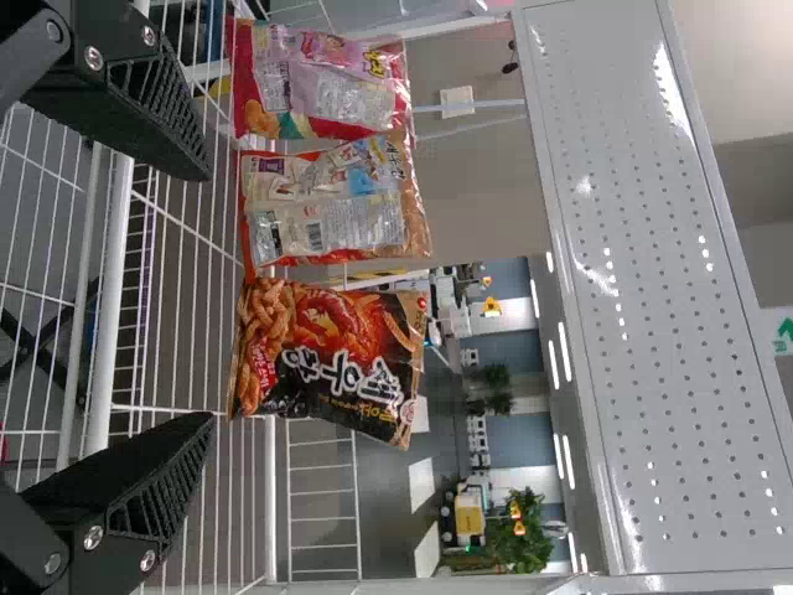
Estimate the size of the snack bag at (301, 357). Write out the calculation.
Physical size ≈ 19.0 cm
Edges: (233, 350), (419, 371)
Size in pixels = √((419 - 233)² + (371 - 350)²) = 187 px
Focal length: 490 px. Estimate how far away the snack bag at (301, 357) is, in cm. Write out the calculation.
Distance = focal length · physical size / size in pixels = 490 · 19.0 / 187 = 49.8 cm
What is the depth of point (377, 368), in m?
0.500
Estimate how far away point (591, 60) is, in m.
0.599
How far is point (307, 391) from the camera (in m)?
0.502
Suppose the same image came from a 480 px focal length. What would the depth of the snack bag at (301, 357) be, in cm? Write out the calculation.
Distance = focal length · physical size / size in pixels = 480 · 19.0 / 187 = 48.8 cm
